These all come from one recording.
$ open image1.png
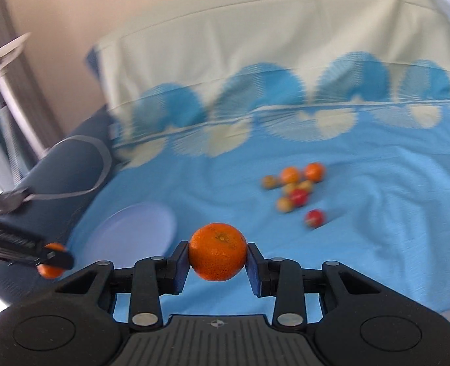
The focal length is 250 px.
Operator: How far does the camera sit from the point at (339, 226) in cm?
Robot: 34.2 centimeters.
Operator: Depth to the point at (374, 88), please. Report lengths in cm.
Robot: 55.9 centimeters.
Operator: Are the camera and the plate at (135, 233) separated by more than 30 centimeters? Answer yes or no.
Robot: Yes.
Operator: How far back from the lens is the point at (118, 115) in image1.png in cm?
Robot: 70.5 centimeters.
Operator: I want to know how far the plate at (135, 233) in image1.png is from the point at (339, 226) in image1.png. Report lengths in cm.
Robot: 36.9 centimeters.
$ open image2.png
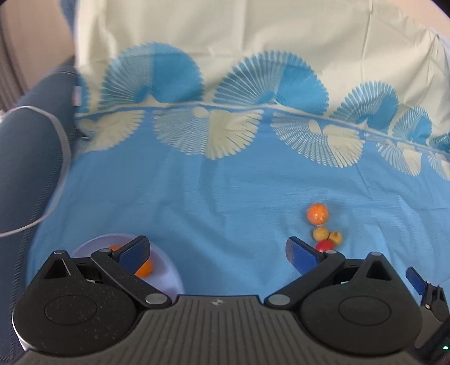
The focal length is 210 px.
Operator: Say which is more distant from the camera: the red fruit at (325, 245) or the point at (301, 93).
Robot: The point at (301, 93).
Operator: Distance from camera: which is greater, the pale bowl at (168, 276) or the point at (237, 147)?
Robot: The point at (237, 147).
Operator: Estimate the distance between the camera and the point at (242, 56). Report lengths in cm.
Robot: 37.8 centimeters.
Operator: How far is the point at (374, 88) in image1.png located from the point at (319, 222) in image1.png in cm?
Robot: 47.1 centimeters.
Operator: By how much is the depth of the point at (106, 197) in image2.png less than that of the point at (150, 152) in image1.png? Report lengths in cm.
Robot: 39.5 centimeters.
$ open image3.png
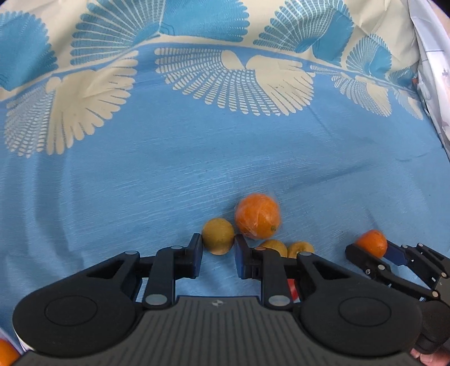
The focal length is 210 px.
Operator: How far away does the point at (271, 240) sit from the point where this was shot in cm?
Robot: 15.4 centimeters.
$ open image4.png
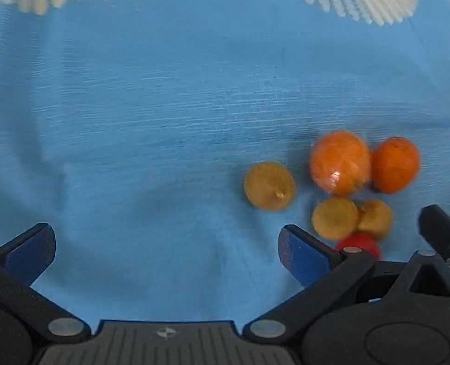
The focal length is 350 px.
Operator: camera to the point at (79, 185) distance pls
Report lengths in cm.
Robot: 16.6 centimeters.
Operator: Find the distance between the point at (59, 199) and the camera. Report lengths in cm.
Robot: 16.1 centimeters.
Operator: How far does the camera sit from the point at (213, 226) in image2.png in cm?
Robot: 31.2 centimeters.
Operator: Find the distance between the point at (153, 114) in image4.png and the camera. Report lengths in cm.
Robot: 18.6 centimeters.
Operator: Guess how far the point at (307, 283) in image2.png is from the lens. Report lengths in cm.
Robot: 6.8 centimeters.
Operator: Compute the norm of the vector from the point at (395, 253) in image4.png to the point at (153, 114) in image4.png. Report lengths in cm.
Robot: 17.3 centimeters.
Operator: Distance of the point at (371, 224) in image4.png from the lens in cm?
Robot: 18.0 centimeters.
